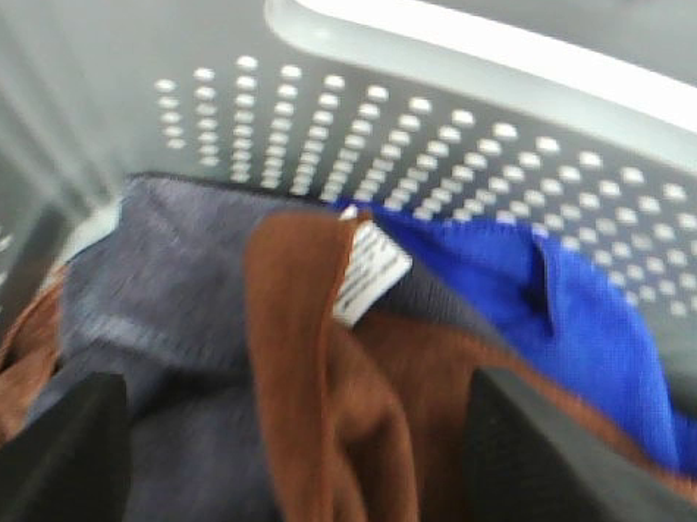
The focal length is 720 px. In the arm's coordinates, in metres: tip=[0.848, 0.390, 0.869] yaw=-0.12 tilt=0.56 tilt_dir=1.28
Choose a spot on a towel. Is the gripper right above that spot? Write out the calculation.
Towel: pixel (320, 414)
Where the gripper would land: (266, 408)
Offset right in the image ≈ 0.011 m
Offset up in the image ≈ -0.001 m
Image right, in the arm's axes = (cos(yaw), sin(yaw)) = (cos(-0.12), sin(-0.12)) = (0.993, -0.120)
Image up, in the arm's axes = (-sin(yaw), cos(yaw)) = (0.120, 0.993)
Move = offset right * image right + offset up * image up = 0.011 * (0.993, -0.120) + (-0.001) * (0.120, 0.993) = (0.011, -0.002) m
Target = tip + move = (0.848, 0.390) + (0.011, -0.002) = (0.859, 0.388) m
Distance to move = sqrt(0.011^2 + (-0.002)^2) = 0.011 m
Lined up (within 0.02 m)? 0.011 < 0.02, so yes
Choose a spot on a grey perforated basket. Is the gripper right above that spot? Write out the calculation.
Grey perforated basket: pixel (445, 106)
Where the gripper would land: (266, 408)
Offset right in the image ≈ 0.036 m
Offset up in the image ≈ 0.068 m
Image right, in the arm's axes = (cos(yaw), sin(yaw)) = (cos(-0.12), sin(-0.12)) = (0.993, -0.120)
Image up, in the arm's axes = (-sin(yaw), cos(yaw)) = (0.120, 0.993)
Move = offset right * image right + offset up * image up = 0.036 * (0.993, -0.120) + 0.068 * (0.120, 0.993) = (0.044, 0.063) m
Target = tip + move = (0.848, 0.390) + (0.044, 0.063) = (0.892, 0.453) m
Distance to move = sqrt(0.044^2 + 0.063^2) = 0.077 m
Lined up (within 0.02 m)? 0.077 >= 0.02, so no
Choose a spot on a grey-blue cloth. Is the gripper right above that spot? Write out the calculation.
Grey-blue cloth: pixel (173, 339)
Where the gripper would land: (266, 408)
Offset right in the image ≈ -0.023 m
Offset up in the image ≈ 0.017 m
Image right, in the arm's axes = (cos(yaw), sin(yaw)) = (cos(-0.12), sin(-0.12)) = (0.993, -0.120)
Image up, in the arm's axes = (-sin(yaw), cos(yaw)) = (0.120, 0.993)
Move = offset right * image right + offset up * image up = -0.023 * (0.993, -0.120) + 0.017 * (0.120, 0.993) = (-0.021, 0.020) m
Target = tip + move = (0.848, 0.390) + (-0.021, 0.020) = (0.827, 0.410) m
Distance to move = sqrt((-0.021)^2 + 0.020^2) = 0.029 m
Lined up (within 0.02 m)? 0.029 >= 0.02, so no
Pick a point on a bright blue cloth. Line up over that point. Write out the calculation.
Bright blue cloth: pixel (577, 301)
Where the gripper would land: (266, 408)
Offset right in the image ≈ 0.098 m
Offset up in the image ≈ 0.031 m
Image right, in the arm's axes = (cos(yaw), sin(yaw)) = (cos(-0.12), sin(-0.12)) = (0.993, -0.120)
Image up, in the arm's axes = (-sin(yaw), cos(yaw)) = (0.120, 0.993)
Move = offset right * image right + offset up * image up = 0.098 * (0.993, -0.120) + 0.031 * (0.120, 0.993) = (0.101, 0.019) m
Target = tip + move = (0.848, 0.390) + (0.101, 0.019) = (0.949, 0.409) m
Distance to move = sqrt(0.101^2 + 0.019^2) = 0.103 m
Lined up before the move (within 0.02 m)? 0.103 >= 0.02, so no
